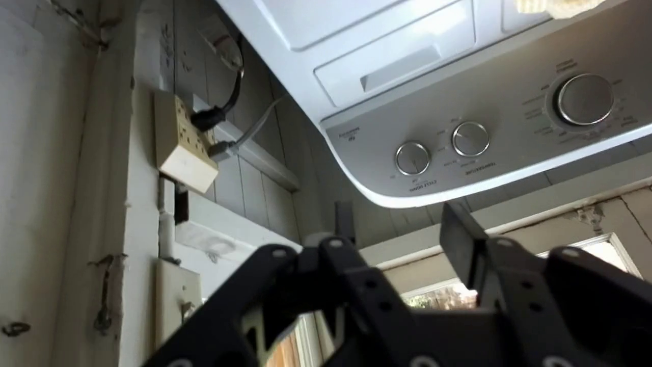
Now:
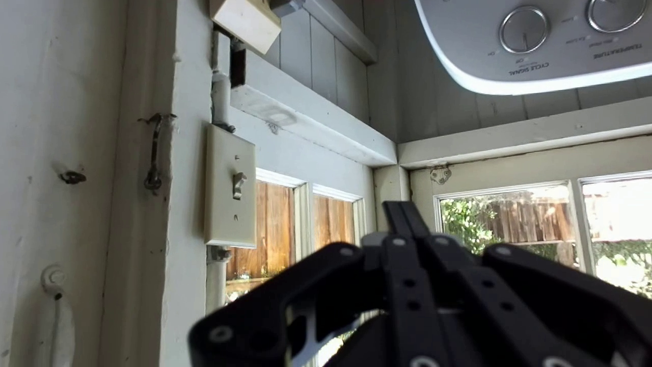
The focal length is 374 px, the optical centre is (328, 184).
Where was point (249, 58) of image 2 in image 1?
[191, 198]
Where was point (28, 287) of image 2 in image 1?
out of view
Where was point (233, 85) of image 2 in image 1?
[177, 223]
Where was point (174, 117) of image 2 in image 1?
[125, 256]
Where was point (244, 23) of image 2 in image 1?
[187, 170]
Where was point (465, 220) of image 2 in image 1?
hidden
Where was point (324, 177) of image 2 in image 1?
hidden
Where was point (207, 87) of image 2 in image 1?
[154, 226]
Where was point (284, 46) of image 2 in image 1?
[218, 185]
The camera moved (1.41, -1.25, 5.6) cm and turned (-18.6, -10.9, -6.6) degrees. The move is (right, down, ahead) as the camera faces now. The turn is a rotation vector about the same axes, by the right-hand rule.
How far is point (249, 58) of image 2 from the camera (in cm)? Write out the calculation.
Match in image 1: (191, 198)
Lens distortion: small
Without the rotation = (191, 198) rotated by (18.6, 10.9, 6.6) degrees = (270, 64)
Parallax in x = 270 - 249 = 21 px
Pixels from centre = 270 - 328 = -58 px
Depth = (focal length * move right - pixels from centre * move ahead) / parallax = (374 * 1.41 - (-58) * 5.6) / 21 = (527.34 - (-324.8)) / 21 = 852.14 / 21 = 40.6 cm
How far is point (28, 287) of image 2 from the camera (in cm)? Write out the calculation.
Match in image 1: out of view, so can't triangulate
Estimated depth: about 27.0 cm
